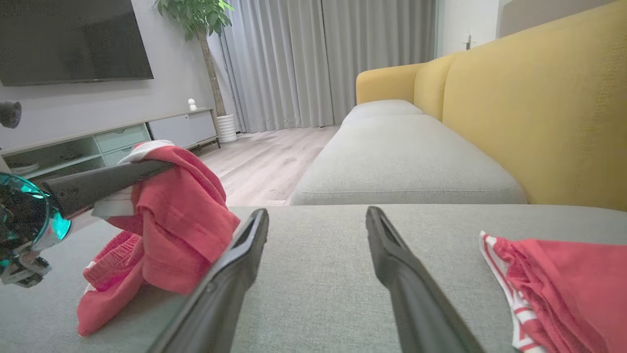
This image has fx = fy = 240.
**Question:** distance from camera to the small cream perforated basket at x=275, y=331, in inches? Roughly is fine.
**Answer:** Small cream perforated basket not visible

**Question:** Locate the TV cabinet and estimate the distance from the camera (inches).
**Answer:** x=122, y=138, 74 in

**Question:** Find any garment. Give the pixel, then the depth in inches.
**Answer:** x=176, y=220, 8 in

